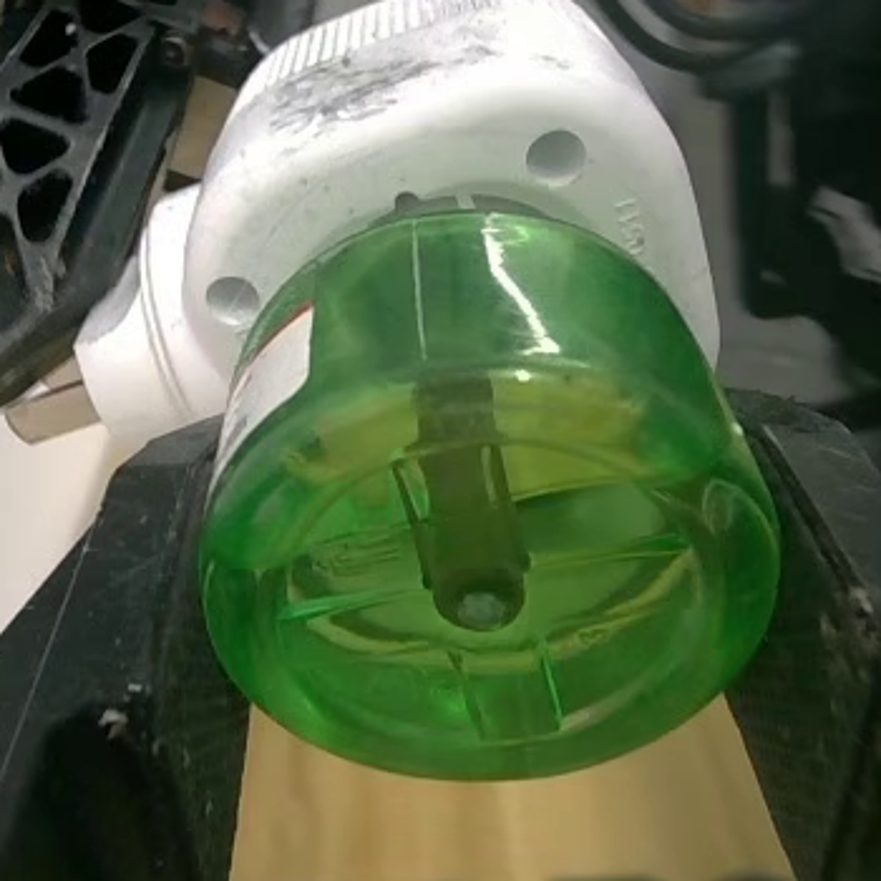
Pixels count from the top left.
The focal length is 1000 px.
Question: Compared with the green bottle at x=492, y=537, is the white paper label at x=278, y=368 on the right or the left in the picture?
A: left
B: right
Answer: A: left

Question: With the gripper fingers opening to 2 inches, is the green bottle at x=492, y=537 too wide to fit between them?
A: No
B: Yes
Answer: A: No

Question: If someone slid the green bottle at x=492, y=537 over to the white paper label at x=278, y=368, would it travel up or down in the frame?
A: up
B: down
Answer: A: up

